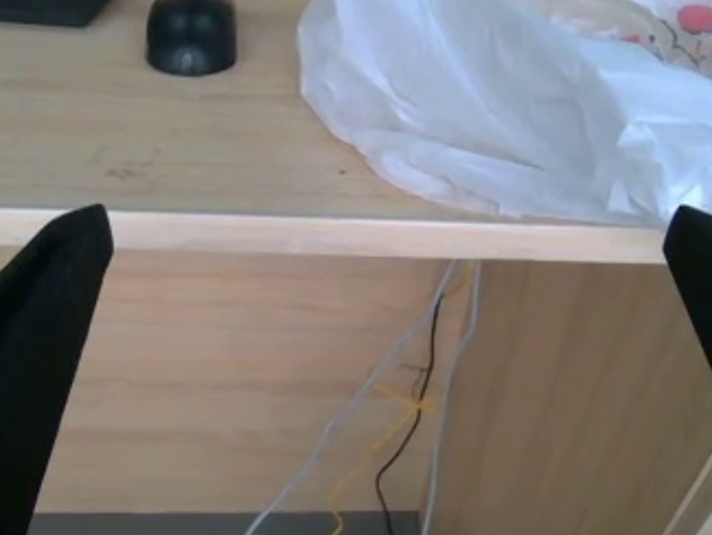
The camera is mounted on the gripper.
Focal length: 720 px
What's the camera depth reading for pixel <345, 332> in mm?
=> 1005
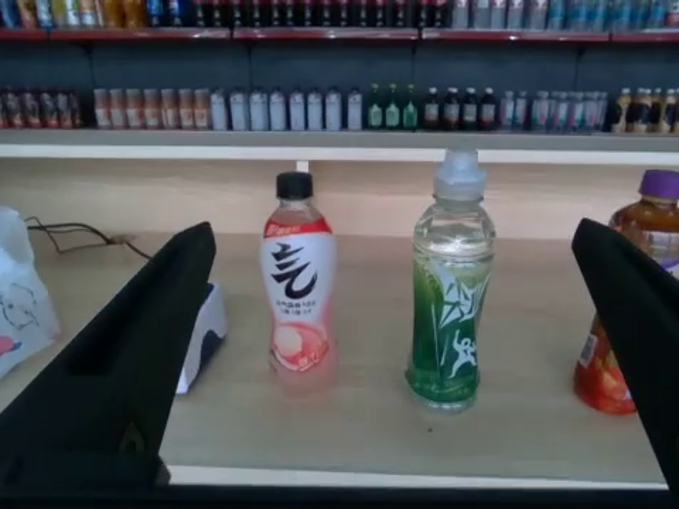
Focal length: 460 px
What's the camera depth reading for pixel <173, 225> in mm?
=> 866
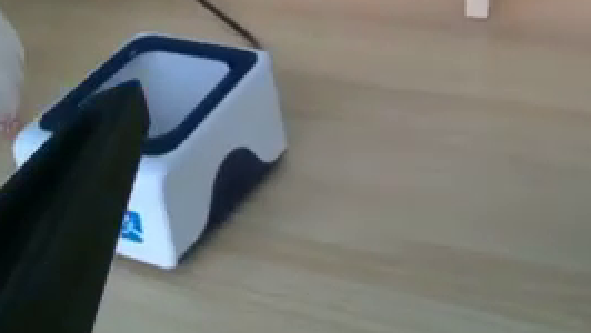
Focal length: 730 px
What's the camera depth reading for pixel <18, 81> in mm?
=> 547
